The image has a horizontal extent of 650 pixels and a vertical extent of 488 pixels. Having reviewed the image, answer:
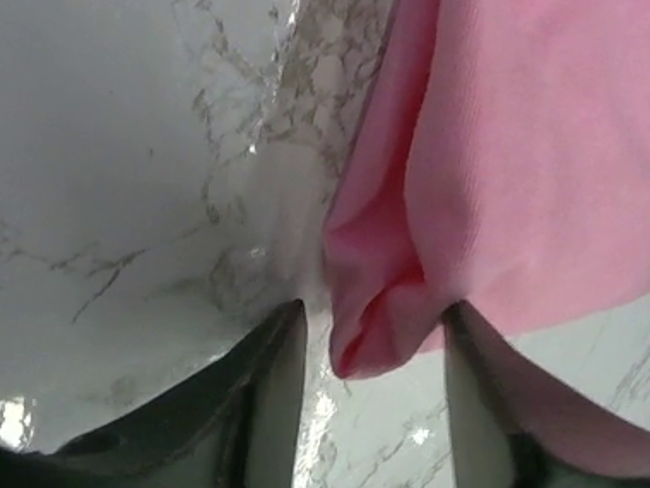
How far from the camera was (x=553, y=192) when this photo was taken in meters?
0.153

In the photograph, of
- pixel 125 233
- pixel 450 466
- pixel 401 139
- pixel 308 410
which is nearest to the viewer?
pixel 125 233

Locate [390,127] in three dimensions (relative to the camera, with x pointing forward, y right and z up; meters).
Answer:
(0.137, 0.014, 0.024)

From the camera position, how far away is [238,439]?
83 millimetres

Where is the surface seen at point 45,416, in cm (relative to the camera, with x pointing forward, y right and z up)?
(12.6, -5.1, -3.1)

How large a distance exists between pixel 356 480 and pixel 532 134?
122 mm

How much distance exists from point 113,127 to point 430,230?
0.209ft

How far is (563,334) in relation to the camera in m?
0.251

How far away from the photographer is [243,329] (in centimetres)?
14.6

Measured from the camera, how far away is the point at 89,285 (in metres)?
0.118

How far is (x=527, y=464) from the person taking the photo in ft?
0.210

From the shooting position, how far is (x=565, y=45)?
13.4 cm

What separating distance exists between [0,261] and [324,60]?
0.064m

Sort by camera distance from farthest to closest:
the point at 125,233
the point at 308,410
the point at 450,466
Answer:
the point at 450,466 > the point at 308,410 > the point at 125,233

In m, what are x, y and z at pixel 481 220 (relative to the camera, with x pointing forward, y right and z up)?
(0.137, 0.032, 0.005)

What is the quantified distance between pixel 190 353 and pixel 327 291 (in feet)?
0.113

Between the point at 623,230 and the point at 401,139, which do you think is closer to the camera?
the point at 401,139

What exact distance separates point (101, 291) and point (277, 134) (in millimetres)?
42

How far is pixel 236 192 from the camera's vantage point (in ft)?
0.418

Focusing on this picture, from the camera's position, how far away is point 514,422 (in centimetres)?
7.9

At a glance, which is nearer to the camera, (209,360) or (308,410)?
(209,360)

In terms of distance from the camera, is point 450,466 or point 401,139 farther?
point 450,466

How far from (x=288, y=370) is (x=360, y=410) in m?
0.073
